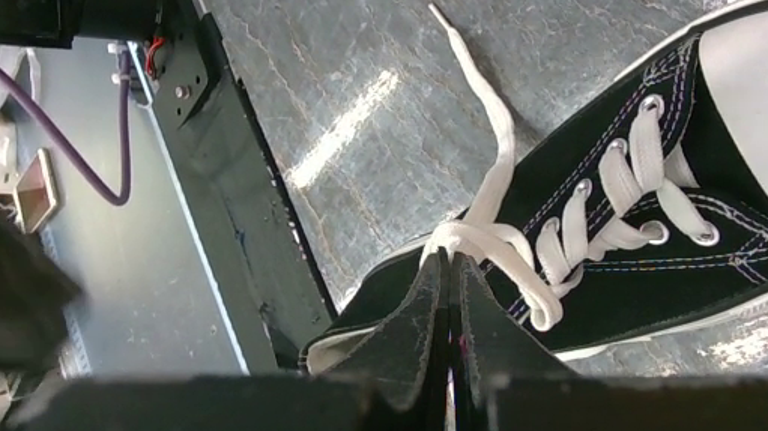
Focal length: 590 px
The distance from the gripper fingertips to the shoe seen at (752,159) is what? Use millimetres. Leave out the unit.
88
